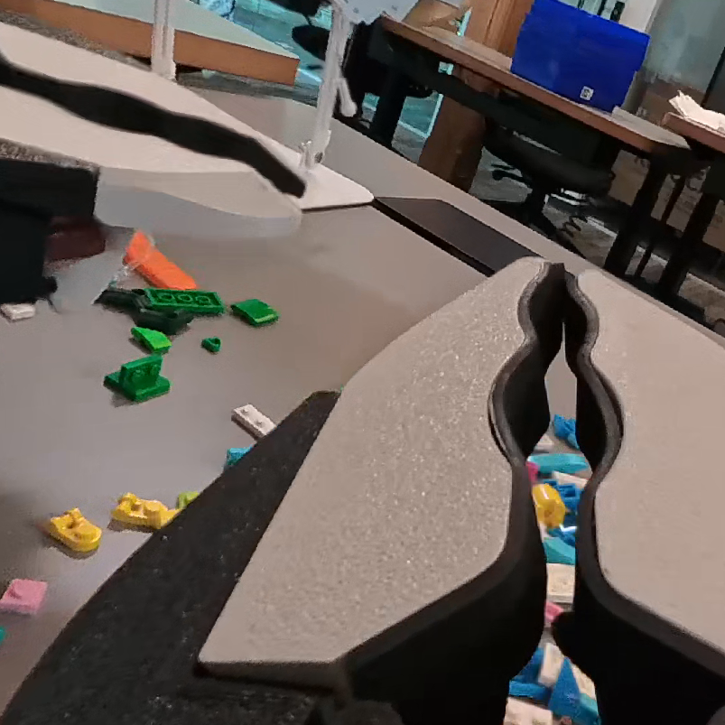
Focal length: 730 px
Operator: Would you say the spot at pixel (98, 513) lies more than 140 millimeters from where the camera is?
(1) Yes (2) No
Robot: (1)
Operator: Estimate the distance that separates the spot at pixel (290, 609) and the spot at pixel (294, 139).
(1) 1430 millimeters (2) 997 millimeters (3) 484 millimeters (4) 695 millimeters
Robot: (4)
Operator: Which is the far one, the spot at pixel (294, 139) or the spot at pixel (610, 471)?
(1) the spot at pixel (294, 139) (2) the spot at pixel (610, 471)
Robot: (1)
Operator: What is the Euclidean distance between the spot at pixel (98, 513) and the spot at pixel (609, 665)?
(1) 1659 millimeters (2) 830 millimeters (3) 208 millimeters (4) 416 millimeters
Robot: (3)
Operator: How far into the scene is the spot at pixel (290, 609), counting from the camera?
(1) 17 millimeters (2) 35 millimeters (3) 73 millimeters
Robot: (3)
Operator: From the camera's viewpoint, is the spot at pixel (134, 495) closer in than the spot at pixel (609, 665)?
(1) No (2) Yes
Robot: (1)
Operator: If I'm looking through this camera, how far away is the spot at pixel (146, 444)?
(1) 558 millimeters (2) 286 millimeters
Robot: (2)
